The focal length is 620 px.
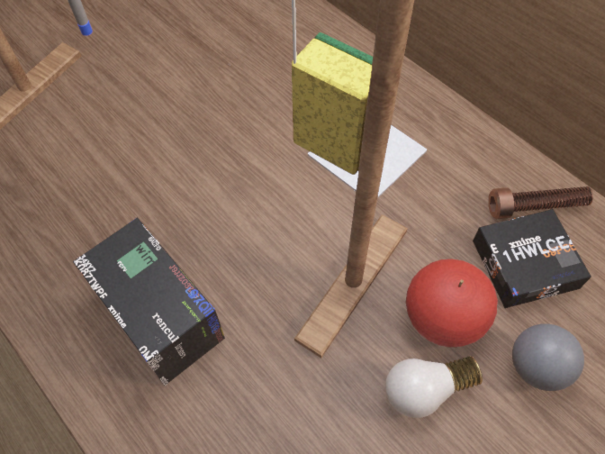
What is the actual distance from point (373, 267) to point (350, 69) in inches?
10.22

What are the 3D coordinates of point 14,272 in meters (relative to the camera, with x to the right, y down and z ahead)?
(-0.296, 0.047, 0.619)

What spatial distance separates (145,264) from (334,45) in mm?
260

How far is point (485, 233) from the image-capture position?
605 millimetres

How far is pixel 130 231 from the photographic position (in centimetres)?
55.7

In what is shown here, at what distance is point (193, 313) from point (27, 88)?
39.6cm

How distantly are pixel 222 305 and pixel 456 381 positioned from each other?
0.741 ft

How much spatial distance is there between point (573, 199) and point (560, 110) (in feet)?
1.407

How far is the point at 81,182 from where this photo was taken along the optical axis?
673mm

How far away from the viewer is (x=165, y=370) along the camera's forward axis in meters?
0.536

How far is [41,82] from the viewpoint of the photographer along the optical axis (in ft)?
2.401

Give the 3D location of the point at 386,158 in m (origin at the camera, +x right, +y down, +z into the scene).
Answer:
(0.092, -0.075, 0.681)

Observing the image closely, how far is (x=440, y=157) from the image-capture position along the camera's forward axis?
26.99 inches

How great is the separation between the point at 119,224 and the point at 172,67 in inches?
8.96

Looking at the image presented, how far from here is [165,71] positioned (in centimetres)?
75.3

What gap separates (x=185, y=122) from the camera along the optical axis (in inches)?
28.10

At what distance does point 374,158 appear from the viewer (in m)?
0.412

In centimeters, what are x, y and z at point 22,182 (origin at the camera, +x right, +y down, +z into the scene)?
(-31.4, -5.0, 67.4)
